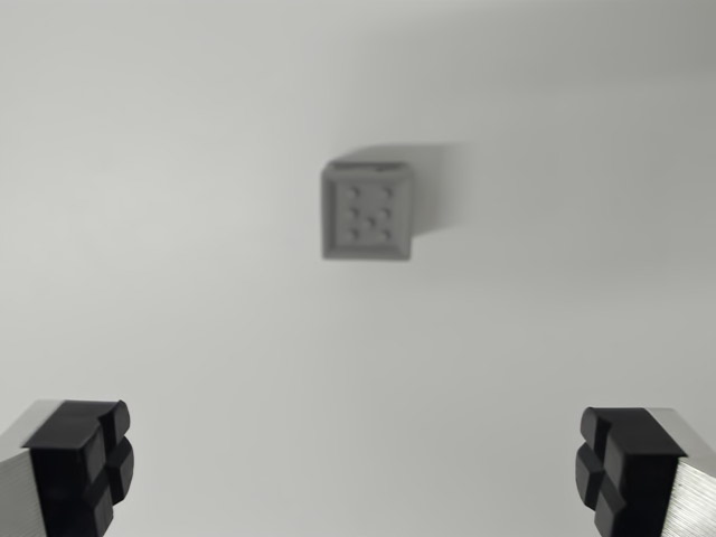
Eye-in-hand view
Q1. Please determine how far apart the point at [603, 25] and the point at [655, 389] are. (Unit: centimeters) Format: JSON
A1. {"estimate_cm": 25.9}

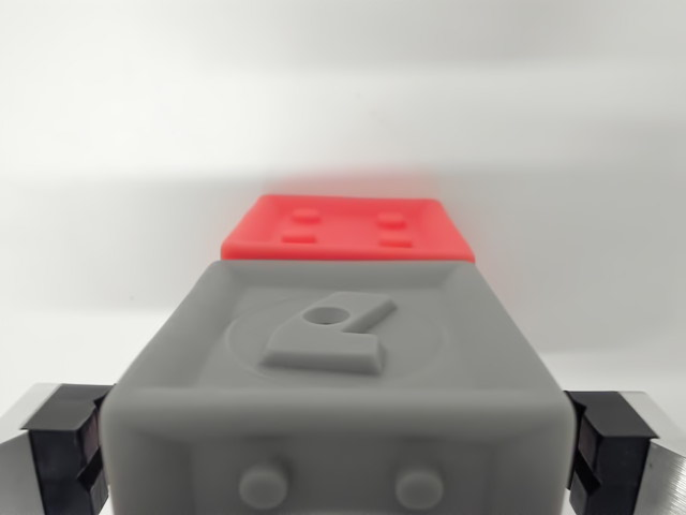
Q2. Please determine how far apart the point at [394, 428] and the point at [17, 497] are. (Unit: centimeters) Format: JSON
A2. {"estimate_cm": 6.3}

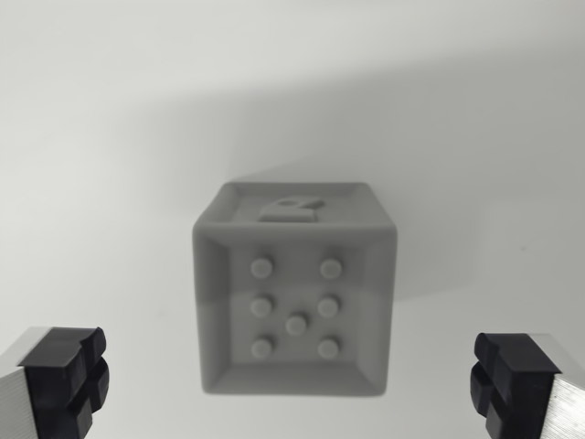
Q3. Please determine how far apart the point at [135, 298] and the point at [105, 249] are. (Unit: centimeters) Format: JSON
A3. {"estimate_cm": 2.3}

